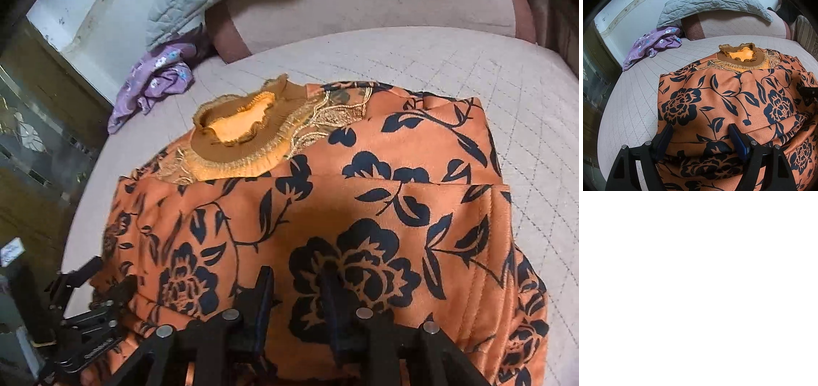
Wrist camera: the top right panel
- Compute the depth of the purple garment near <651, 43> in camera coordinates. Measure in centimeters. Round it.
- 34 cm.
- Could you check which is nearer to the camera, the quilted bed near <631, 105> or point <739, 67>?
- Point <739, 67>.
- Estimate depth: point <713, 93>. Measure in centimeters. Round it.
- 14 cm.
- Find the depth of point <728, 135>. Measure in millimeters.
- 104 mm.
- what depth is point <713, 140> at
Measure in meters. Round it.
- 0.10 m.
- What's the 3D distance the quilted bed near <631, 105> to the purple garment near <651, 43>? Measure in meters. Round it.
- 0.33 m.
